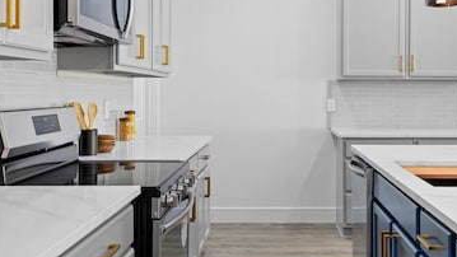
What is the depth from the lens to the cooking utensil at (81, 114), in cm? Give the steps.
Edge pixels: (76, 102), (85, 129)
True span across the view: about 15.8 cm
Apparent span = sqrt((85 - 76)^2 + (129 - 102)^2) = 28 px
Focal length: about 560 px
Depth = focal length * true span / apparent span = 560 * 15.8 / 28 = 316.0 cm
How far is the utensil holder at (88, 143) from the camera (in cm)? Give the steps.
Edge pixels: (88, 128), (88, 155)
True span across the view: about 14.3 cm
Apparent span = 155 - 128 = 27 px
Depth = focal length * true span / apparent span = 560 * 14.3 / 27 = 296.6 cm
